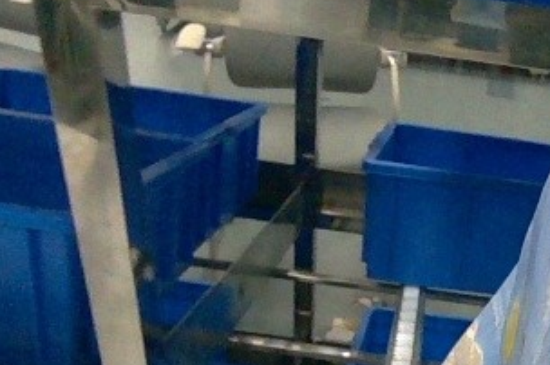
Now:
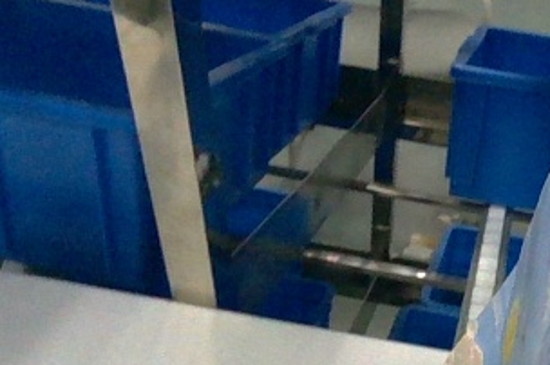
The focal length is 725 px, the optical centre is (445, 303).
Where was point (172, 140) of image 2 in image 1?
[108, 235]
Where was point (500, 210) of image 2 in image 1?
[414, 290]
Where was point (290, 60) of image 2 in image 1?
[212, 159]
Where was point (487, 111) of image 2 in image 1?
[397, 200]
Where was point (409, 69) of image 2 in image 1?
[324, 163]
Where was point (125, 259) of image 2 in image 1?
[57, 351]
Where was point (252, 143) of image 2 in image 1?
[178, 237]
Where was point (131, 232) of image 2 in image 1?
[63, 324]
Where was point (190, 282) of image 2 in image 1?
out of view
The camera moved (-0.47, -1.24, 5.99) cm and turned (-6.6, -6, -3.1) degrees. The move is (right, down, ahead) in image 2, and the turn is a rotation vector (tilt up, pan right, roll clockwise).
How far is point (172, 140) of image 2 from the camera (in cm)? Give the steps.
Same point in image 1: (108, 235)
Lens distortion: small
With the camera's turn undone = (108, 235) rotated by (6.6, 6, 3.1) degrees = (197, 138)
Shift in x = 197 − 172 = 25 px
Pixels from centre = 197 − 445 = -248 px
Depth = (focal length × move right − pixels from centre × move ahead) / shift = (725 × (-0.47) − (-248) × 5.99) / 25 = (-340.75 − (-1485.52)) / 25 = 1144.77 / 25 = 45.8 cm
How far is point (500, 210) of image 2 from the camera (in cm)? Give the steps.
Same point in image 1: (414, 290)
Lens distortion: small
With the camera's turn undone = (414, 290) rotated by (6.6, 6, 3.1) degrees = (493, 206)
Shift in x = 493 − 500 = -7 px, too small to triangulate
Depth ≈ 91.8 cm
